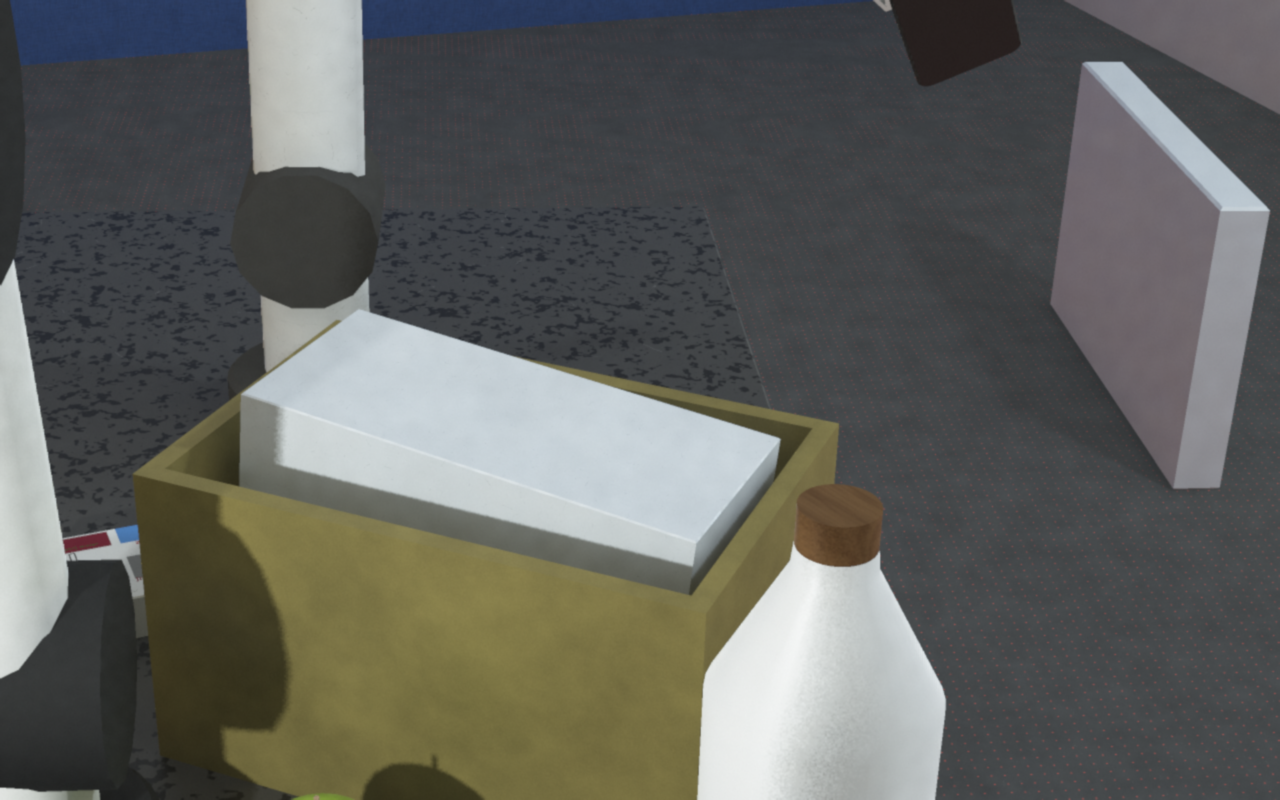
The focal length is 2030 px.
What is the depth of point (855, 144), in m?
3.886
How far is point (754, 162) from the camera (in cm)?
378.2
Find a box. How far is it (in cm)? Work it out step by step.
Position in the image: (501, 453)
Edge pixels: (252, 386), (754, 507)
Apparent size = √((754 − 252)² + (507 − 386)²) = 516 px
True size ≈ 25.9 cm
Depth = focal length × true size ÷ apparent size = 2030 × 25.9 ÷ 516 = 101.9 cm
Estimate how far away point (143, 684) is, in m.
1.129
